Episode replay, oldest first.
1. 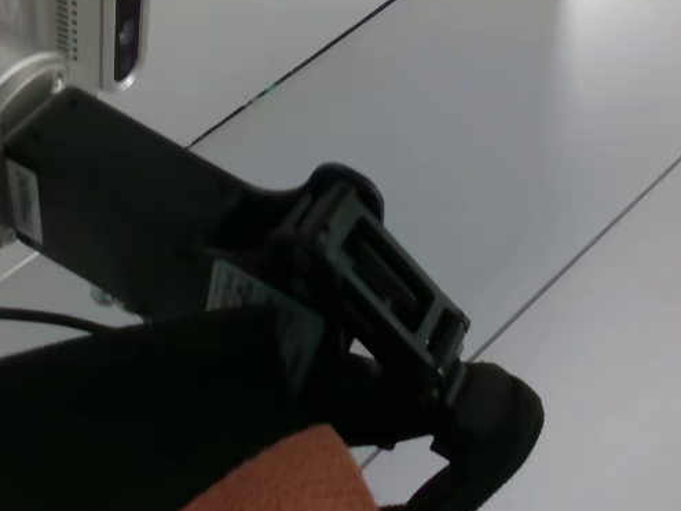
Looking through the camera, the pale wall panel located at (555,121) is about 765 mm away.
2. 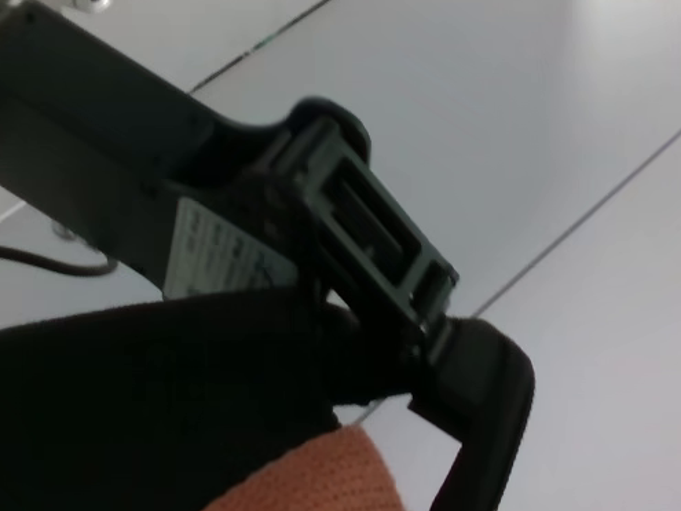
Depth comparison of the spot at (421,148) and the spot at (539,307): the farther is the spot at (421,148).
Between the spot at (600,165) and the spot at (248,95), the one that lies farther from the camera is the spot at (248,95).
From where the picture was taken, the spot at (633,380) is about 535 mm away.
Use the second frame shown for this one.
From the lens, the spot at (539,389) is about 546 mm away.
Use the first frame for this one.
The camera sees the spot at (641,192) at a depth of 682 mm.
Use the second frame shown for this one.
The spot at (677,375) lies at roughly 532 mm from the camera.
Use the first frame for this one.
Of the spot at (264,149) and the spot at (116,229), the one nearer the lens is the spot at (116,229).
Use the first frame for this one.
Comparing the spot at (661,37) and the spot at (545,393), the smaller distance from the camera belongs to the spot at (545,393).
